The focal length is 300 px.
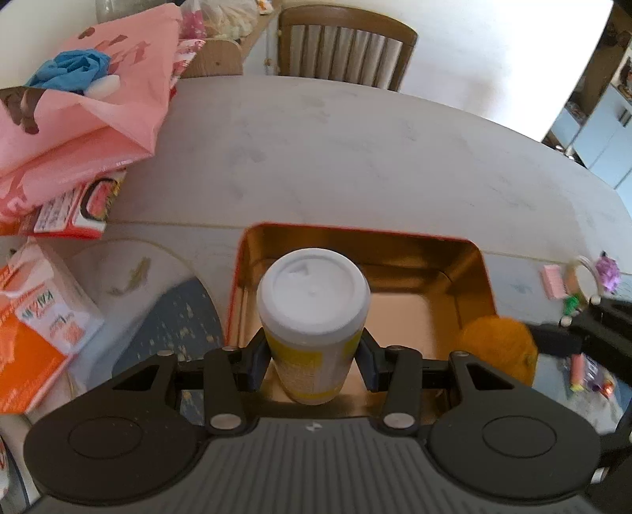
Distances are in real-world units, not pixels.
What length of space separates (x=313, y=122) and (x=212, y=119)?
0.446ft

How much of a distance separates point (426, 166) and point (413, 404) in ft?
1.107

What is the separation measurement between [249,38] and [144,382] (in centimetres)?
62.8

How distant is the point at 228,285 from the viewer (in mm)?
240

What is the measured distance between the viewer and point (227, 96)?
377mm

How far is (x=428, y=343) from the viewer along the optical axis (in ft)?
0.750

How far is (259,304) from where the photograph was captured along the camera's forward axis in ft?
0.344

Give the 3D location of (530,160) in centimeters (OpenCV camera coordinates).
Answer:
(38.6, -18.3, 39.8)

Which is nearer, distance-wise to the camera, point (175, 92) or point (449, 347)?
point (449, 347)

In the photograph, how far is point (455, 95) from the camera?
3.186 ft

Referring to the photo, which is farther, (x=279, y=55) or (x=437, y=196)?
(x=279, y=55)

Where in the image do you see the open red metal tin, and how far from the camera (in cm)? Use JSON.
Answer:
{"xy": [470, 273], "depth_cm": 21.5}

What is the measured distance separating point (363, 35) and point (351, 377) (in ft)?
3.326

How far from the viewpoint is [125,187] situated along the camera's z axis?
0.921 ft

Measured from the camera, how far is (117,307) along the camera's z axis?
217mm

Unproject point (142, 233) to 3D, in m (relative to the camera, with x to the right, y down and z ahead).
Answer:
(-0.168, -0.030, 0.255)

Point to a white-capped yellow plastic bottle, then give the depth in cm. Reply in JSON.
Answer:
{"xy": [314, 316], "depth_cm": 10.0}

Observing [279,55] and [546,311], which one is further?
[279,55]

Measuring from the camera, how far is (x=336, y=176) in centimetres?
31.2

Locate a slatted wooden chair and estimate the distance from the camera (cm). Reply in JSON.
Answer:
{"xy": [348, 48], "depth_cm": 80.5}
